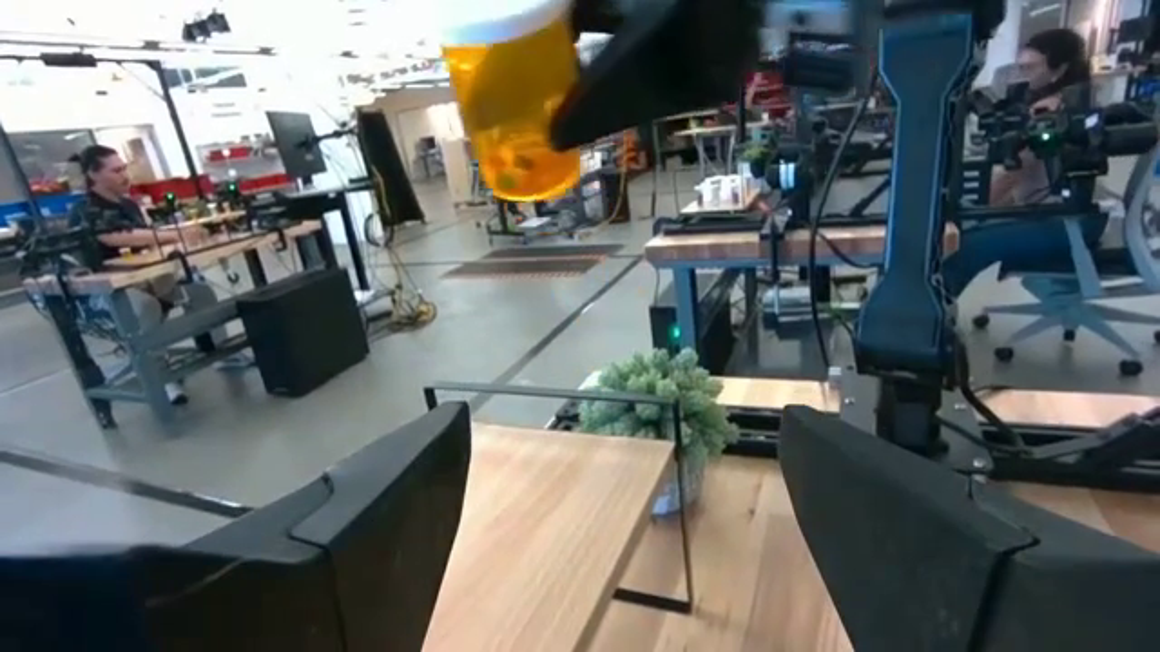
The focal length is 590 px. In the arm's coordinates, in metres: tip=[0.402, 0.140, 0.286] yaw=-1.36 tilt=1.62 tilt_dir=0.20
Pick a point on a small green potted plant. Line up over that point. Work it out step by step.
Small green potted plant: at (658, 402)
Where the gripper would land: below the picture
Offset right in the picture ≈ 0.030 m
Offset up in the picture ≈ 0.362 m
Picture right, in the arm's axes = (cos(yaw), sin(yaw)) = (cos(-1.36), sin(-1.36)) = (0.209, -0.978)
Picture up, in the arm's axes = (-sin(yaw), cos(yaw)) = (0.978, 0.209)
Move = offset right × picture right + offset up × picture up = 0.030 × (0.209, -0.978) + 0.362 × (0.978, 0.209) = (0.360, 0.046) m
Target = tip + move = (0.402, 0.140) + (0.360, 0.046) = (0.762, 0.186) m
Length of the move = √(0.360² + 0.046²) = 0.363 m
Already lined up (within 0.02 m)? 0.363 ≥ 0.02, so no
